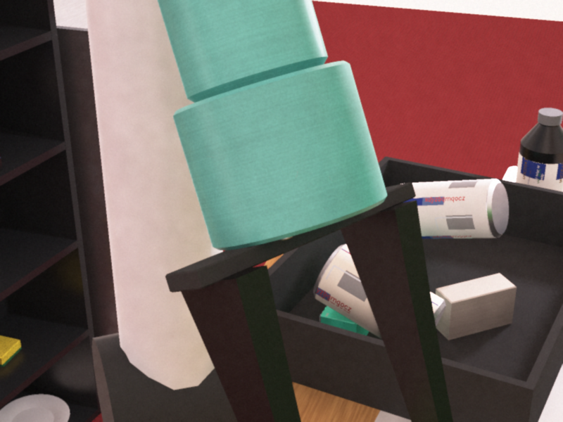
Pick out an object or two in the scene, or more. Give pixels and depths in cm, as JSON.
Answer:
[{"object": "can", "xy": [462, 209], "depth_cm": 102.4}]

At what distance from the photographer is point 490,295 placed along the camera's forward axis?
979mm

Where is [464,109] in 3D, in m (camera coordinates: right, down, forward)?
(0.817, -0.453, 4.116)

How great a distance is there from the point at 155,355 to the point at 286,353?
27.5 centimetres

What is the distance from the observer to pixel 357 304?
91.7 centimetres

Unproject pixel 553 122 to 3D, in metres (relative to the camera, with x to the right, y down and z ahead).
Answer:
(0.346, -0.113, 1.175)

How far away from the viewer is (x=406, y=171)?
1.220 m

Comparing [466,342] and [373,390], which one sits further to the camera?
[466,342]

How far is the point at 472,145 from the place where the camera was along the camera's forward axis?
376.1 cm

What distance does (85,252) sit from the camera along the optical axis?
7.029 feet

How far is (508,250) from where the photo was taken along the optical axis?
3.782ft

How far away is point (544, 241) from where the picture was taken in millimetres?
1167

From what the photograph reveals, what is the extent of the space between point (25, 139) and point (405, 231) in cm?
174.1

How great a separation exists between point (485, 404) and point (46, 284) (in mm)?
1538

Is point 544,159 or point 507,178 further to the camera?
point 507,178

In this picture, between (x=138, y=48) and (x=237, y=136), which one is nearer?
(x=237, y=136)

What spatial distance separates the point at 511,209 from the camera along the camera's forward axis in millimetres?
1170

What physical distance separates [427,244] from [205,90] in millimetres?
902
